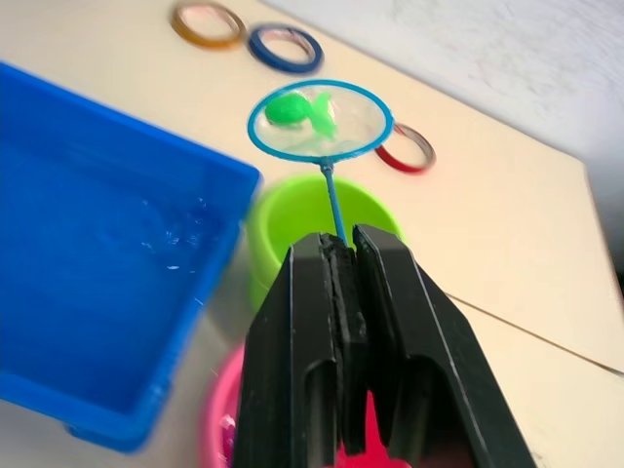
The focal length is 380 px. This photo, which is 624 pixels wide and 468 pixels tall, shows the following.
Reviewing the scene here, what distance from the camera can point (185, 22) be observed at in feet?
1.59

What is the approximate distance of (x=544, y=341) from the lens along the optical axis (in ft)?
1.24

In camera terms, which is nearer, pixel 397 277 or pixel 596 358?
pixel 397 277

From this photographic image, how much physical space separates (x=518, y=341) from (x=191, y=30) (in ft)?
1.68

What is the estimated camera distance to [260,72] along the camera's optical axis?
0.49 m

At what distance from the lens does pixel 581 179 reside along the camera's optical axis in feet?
1.98

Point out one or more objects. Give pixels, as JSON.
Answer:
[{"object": "tape rings", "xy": [258, 49]}]

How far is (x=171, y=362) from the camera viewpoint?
21.2 cm

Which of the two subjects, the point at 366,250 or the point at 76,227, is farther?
the point at 76,227

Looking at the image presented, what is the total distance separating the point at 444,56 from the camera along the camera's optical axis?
587 millimetres

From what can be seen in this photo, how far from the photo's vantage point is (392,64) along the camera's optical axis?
1.999 ft

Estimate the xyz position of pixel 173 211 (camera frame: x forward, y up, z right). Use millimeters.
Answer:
(317, 17, -116)

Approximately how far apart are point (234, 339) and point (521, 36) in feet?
1.89

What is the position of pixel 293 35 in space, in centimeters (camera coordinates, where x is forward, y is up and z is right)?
(54.6, 28.2, -2.7)

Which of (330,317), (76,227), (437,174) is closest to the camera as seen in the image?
(330,317)

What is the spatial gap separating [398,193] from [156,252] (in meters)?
0.27

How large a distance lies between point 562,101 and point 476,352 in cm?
68.7

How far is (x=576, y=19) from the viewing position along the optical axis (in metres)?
0.51
